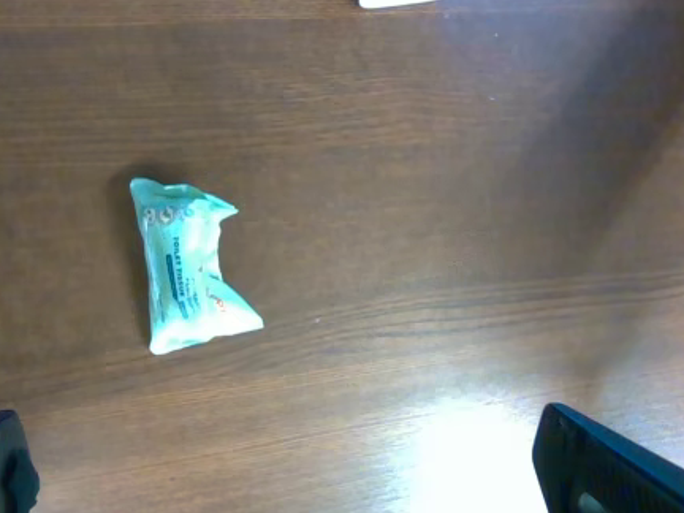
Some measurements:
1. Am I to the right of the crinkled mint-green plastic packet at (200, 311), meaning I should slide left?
yes
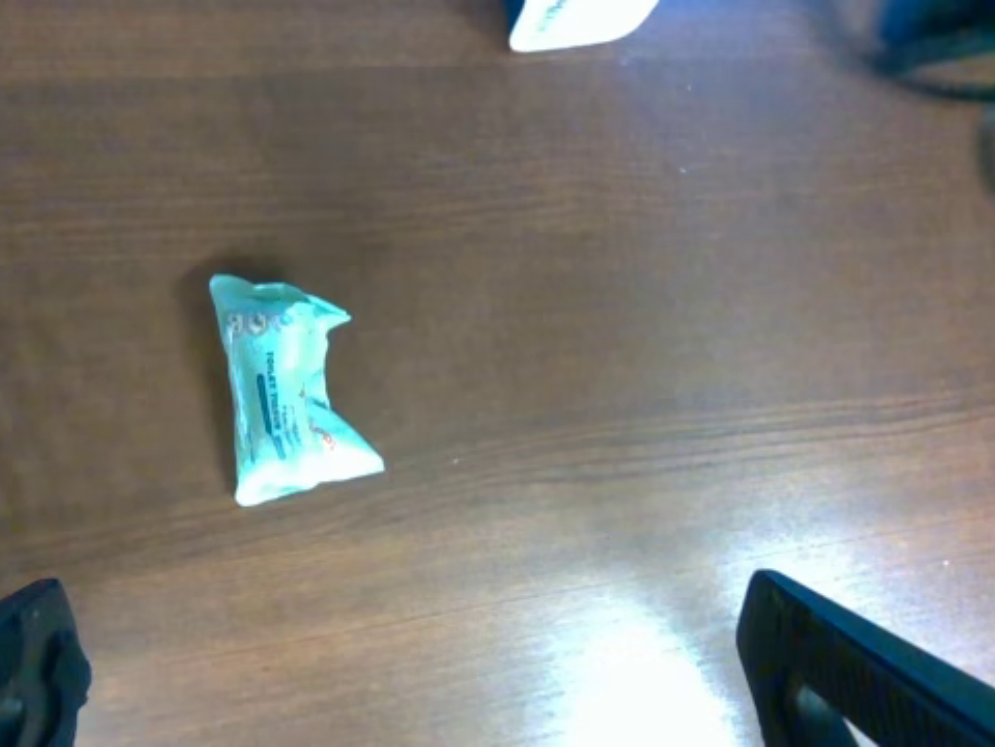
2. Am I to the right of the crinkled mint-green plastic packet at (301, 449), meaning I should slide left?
yes
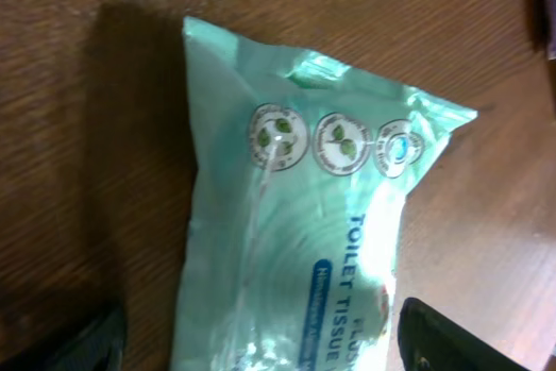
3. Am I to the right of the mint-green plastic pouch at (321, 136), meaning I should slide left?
no
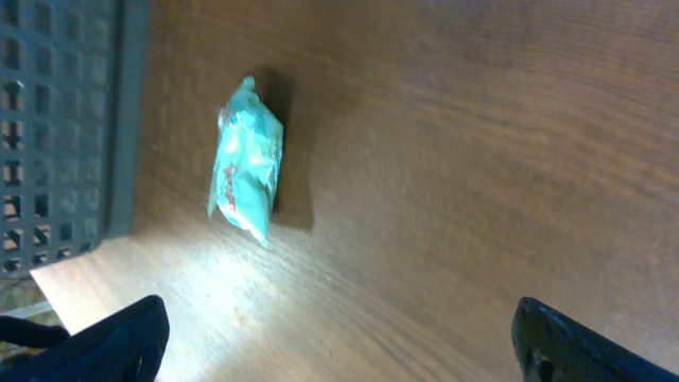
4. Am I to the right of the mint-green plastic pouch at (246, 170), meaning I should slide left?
yes
